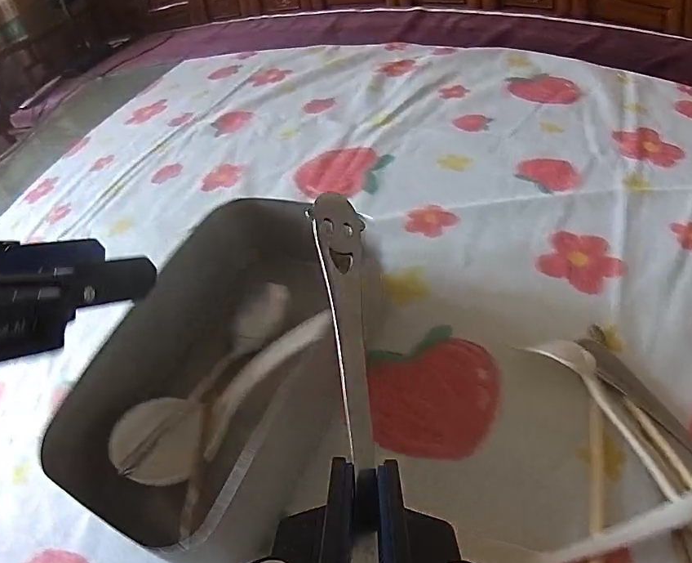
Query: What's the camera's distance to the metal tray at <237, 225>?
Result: about 13.1 inches
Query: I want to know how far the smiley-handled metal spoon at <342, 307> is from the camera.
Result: about 5.3 inches
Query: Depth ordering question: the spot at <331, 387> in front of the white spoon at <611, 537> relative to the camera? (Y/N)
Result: N
